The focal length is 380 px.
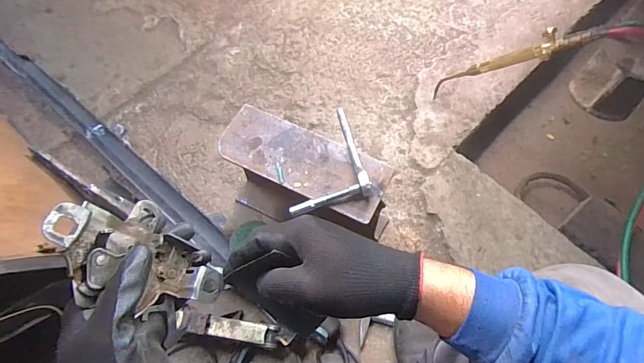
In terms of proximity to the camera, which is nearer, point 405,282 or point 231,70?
point 405,282

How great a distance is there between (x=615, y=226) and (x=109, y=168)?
1.249m

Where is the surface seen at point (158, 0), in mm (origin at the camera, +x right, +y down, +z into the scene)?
(-536, -595, 1252)

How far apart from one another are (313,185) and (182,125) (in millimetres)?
549

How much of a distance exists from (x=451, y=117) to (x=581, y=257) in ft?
1.475

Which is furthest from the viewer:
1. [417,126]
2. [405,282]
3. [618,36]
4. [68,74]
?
[68,74]

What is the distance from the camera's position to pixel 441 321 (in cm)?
30.0

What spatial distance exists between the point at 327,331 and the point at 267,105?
0.625m

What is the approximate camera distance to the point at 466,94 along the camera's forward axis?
1.054 m

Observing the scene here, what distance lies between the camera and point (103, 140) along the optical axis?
1.023 meters

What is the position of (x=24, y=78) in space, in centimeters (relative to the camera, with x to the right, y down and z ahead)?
(-89.2, -30.9, 114.2)

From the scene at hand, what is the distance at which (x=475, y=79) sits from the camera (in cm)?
107.7

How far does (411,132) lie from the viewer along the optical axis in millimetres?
1017

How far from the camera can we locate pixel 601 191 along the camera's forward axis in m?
1.075

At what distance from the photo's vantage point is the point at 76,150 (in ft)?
3.416

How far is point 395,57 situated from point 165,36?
711 millimetres

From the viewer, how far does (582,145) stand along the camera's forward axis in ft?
3.701

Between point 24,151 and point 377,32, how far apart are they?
1.004m

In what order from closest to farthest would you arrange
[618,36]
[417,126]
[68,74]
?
1. [618,36]
2. [417,126]
3. [68,74]

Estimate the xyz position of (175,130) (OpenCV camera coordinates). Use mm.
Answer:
(-403, -140, 1051)

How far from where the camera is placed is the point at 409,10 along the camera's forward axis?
3.970 ft

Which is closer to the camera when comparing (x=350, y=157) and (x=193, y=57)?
(x=350, y=157)

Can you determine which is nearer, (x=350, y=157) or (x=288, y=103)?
(x=350, y=157)
